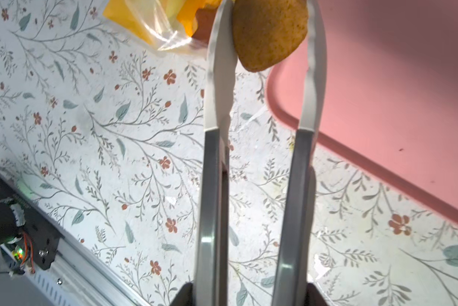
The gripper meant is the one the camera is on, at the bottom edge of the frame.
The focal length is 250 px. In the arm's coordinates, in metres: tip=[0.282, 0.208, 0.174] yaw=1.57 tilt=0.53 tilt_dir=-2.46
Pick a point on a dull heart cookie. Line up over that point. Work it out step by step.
Dull heart cookie: at (283, 10)
Where the gripper would land: (310, 201)
Error right in the picture ≈ 0.002 m
Error up in the picture ≈ 0.114 m
Picture right, in the arm's axes = (cos(yaw), sin(yaw)) = (cos(1.57), sin(1.57)) = (0.001, 1.000)
Picture up, in the arm's axes = (-sin(yaw), cos(yaw)) = (-1.000, 0.001)
Move = error right · picture right + error up · picture up = 0.002 · (0.001, 1.000) + 0.114 · (-1.000, 0.001) = (-0.114, 0.002) m
Goal = tip + move = (0.282, 0.208) + (-0.114, 0.002) = (0.168, 0.210) m
Length of the move = √((-0.114)² + 0.002²) = 0.114 m
Already lined up (within 0.02 m)? 0.114 ≥ 0.02, so no
